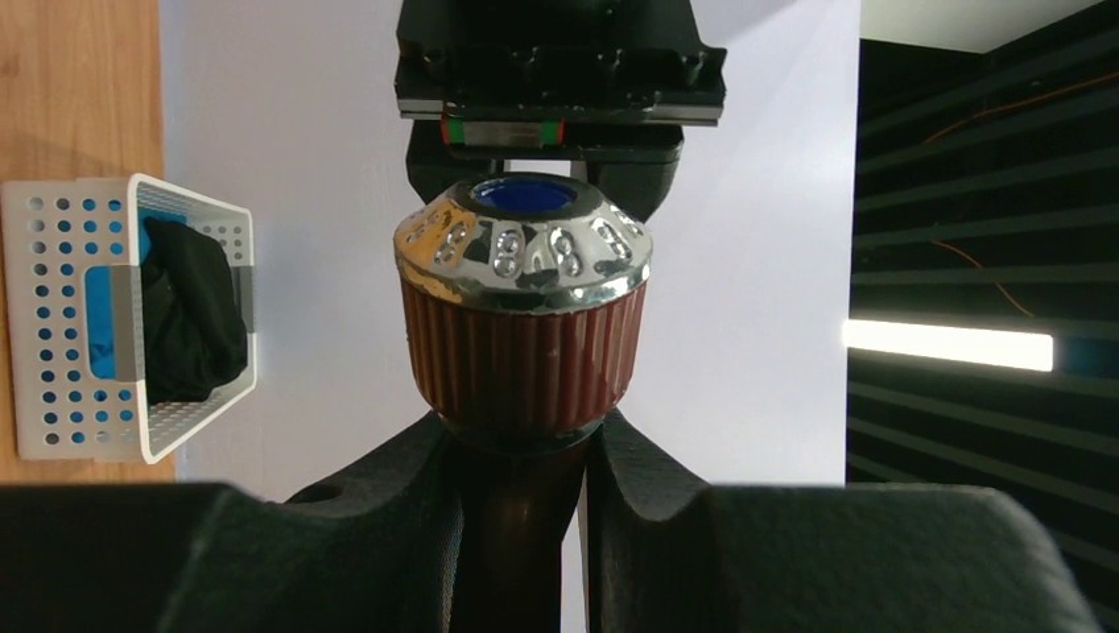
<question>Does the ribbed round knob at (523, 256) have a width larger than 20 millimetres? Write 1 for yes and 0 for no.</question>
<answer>1</answer>
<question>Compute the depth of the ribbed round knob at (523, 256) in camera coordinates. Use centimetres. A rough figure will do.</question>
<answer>7 centimetres</answer>
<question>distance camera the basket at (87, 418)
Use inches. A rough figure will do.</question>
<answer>15 inches</answer>
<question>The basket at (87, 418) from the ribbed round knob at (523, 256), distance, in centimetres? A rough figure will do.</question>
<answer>46 centimetres</answer>
